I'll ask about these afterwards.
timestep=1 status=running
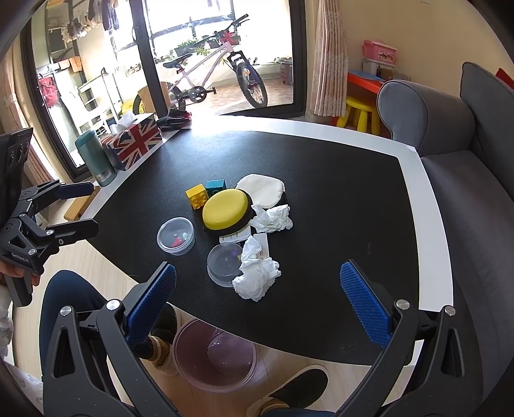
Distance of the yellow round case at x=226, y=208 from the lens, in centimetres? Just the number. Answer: 27.2
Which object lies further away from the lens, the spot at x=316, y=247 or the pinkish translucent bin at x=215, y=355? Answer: pinkish translucent bin at x=215, y=355
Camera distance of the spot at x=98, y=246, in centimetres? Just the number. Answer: 29.5
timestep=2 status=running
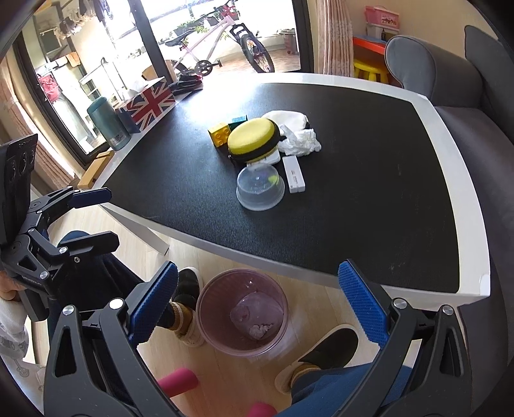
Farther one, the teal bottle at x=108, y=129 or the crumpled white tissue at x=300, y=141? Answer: teal bottle
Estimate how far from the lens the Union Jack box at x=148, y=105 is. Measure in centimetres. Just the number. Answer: 43.6
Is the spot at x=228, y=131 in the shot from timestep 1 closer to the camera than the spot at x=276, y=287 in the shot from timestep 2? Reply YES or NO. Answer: NO
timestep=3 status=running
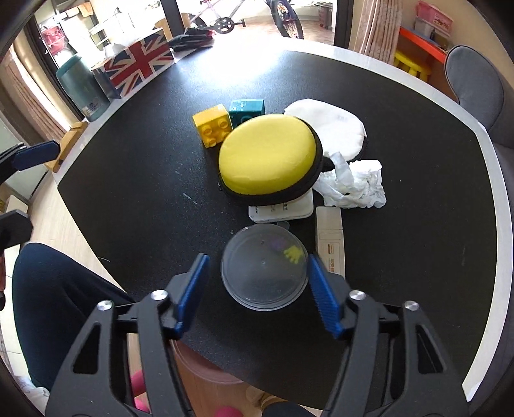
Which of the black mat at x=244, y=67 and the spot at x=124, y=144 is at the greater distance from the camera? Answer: black mat at x=244, y=67
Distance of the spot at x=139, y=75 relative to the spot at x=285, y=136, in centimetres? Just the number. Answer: 39.3
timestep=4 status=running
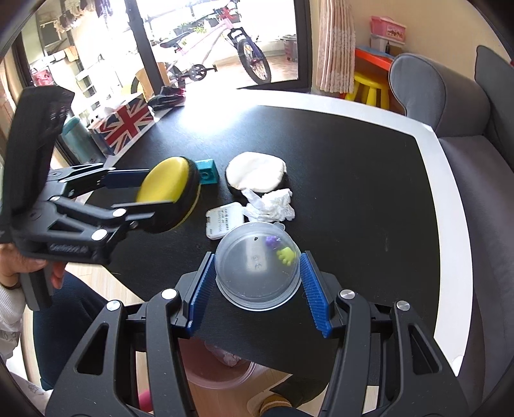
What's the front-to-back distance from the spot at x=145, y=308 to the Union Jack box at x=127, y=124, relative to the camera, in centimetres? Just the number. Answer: 33.4
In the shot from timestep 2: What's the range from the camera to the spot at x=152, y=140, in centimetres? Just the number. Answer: 40.0
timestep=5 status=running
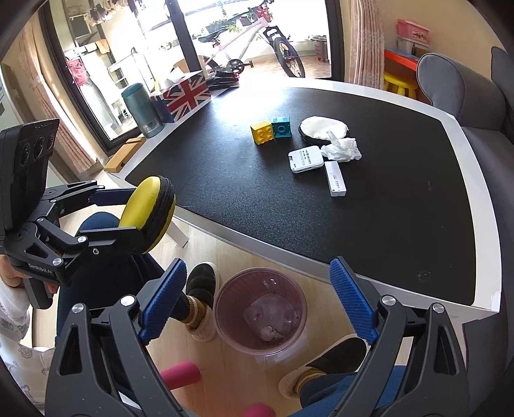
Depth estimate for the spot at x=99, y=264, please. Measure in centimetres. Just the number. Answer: 20.4
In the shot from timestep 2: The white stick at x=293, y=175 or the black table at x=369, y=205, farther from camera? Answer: white stick
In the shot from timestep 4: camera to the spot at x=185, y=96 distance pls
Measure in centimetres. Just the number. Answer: 53.8
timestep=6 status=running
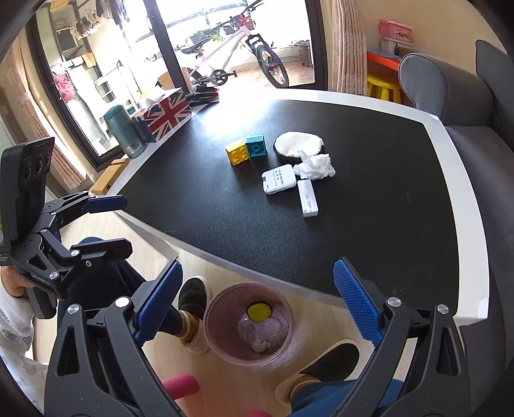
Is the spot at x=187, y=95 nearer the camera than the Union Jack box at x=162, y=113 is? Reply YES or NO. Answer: NO
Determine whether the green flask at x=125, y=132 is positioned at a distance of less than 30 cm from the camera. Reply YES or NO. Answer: NO
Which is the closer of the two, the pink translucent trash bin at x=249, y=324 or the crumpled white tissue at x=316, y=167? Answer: crumpled white tissue
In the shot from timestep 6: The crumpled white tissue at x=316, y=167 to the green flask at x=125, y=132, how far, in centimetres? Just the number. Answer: 47.2
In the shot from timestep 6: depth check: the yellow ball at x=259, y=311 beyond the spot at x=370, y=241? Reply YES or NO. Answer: YES
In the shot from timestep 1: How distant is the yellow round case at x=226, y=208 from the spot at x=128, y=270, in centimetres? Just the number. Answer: 19.5
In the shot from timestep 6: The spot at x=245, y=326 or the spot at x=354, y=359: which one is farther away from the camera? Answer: spot at x=245, y=326
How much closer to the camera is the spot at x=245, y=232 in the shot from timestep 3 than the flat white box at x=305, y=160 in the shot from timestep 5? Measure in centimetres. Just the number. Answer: 13.8
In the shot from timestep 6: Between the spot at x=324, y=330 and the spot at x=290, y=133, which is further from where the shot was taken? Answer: spot at x=324, y=330
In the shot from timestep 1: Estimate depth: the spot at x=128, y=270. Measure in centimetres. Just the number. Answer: 26.0
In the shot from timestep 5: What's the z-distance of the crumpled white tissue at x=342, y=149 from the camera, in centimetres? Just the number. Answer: 24.4
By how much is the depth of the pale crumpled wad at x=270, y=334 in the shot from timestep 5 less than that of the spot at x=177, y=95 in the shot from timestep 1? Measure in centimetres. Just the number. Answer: 88.6
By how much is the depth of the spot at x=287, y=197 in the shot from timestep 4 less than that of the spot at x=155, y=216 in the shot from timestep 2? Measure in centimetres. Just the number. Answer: 4.0
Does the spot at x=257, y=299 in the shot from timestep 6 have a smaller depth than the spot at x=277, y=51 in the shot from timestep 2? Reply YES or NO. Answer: YES
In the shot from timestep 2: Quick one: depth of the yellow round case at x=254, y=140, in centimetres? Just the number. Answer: 24.4
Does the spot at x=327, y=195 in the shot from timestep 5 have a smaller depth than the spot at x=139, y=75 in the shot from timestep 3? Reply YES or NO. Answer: YES
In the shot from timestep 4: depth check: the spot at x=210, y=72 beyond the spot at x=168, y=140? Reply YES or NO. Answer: YES
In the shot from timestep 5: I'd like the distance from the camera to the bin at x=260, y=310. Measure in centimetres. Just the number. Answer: 55.6
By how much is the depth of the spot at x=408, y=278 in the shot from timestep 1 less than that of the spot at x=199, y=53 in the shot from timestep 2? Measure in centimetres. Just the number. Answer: 102.1
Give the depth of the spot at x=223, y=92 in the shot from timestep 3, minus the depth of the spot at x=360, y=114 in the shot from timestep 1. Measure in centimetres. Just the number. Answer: -86.9
